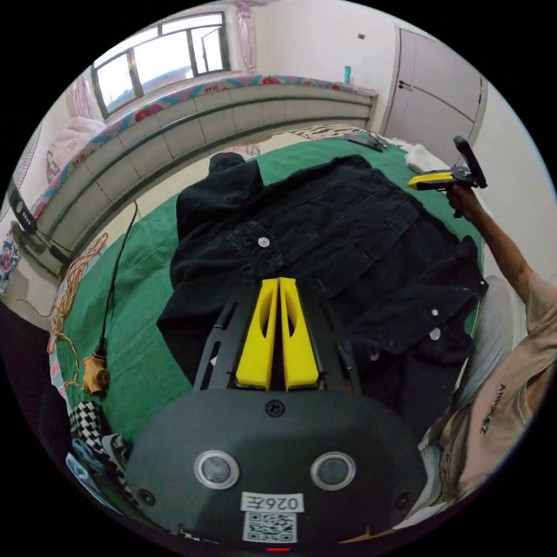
Tell me the distance between the camera and the surface at (186,291). Tell me briefly.

0.198m, roughly.

In terms of depth, which comes first from the camera: the surface at (369,365) or the surface at (333,140)? Answer in a sentence.

It looks like the surface at (369,365) is nearer.

How far away from the viewer does the surface at (165,257) sit? Tell me briefly.

Approximately 0.276m.

Between the surface at (224,260) and the surface at (276,211), which is nearer the lens? Answer in a sentence.

I'd say the surface at (224,260).

